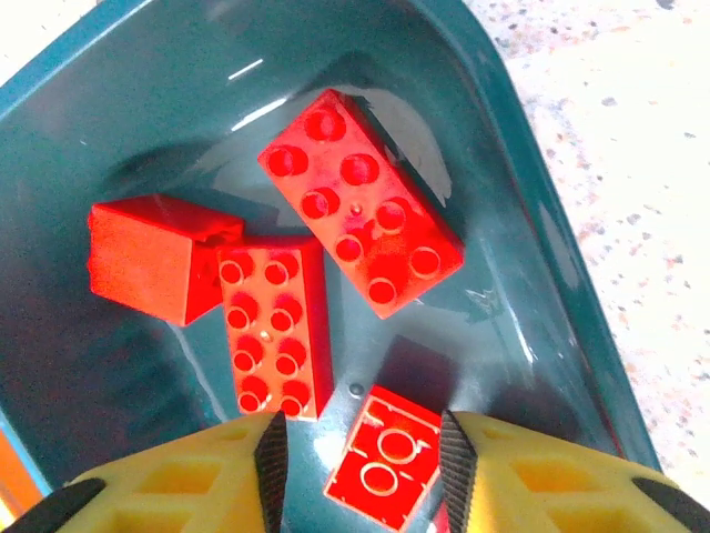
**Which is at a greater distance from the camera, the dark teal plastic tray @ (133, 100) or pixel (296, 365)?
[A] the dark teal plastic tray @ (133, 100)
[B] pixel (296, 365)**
B

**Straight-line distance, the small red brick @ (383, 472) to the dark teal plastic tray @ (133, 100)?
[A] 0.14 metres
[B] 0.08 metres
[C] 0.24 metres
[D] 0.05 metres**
A

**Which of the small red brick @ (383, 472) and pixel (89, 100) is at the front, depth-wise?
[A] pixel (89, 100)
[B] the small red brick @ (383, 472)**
A

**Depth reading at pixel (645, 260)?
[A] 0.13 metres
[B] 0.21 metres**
A

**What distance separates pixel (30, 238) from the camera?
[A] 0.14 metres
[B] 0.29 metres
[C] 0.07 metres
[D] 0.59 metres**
A

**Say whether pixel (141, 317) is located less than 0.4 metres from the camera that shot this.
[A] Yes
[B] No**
A

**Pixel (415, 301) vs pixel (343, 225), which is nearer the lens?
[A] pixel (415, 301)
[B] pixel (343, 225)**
B

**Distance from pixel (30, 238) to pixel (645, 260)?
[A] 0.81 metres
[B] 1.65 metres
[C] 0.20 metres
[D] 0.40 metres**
C

